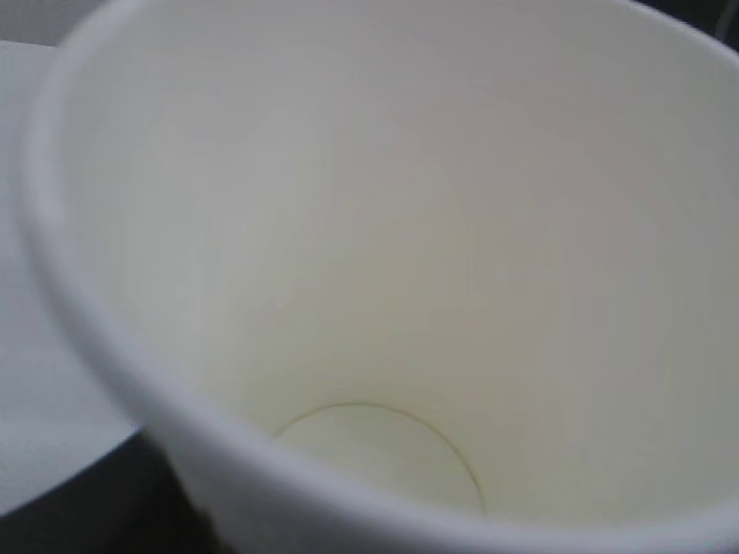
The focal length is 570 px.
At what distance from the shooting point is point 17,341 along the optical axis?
9.42 inches

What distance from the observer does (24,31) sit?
1.535 ft

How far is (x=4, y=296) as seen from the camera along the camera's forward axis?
0.843ft

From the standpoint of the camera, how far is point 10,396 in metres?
0.22

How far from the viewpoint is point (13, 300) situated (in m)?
0.26

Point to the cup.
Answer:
(381,290)

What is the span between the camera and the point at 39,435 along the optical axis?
20.8 centimetres

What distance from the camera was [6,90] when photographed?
1.327 ft
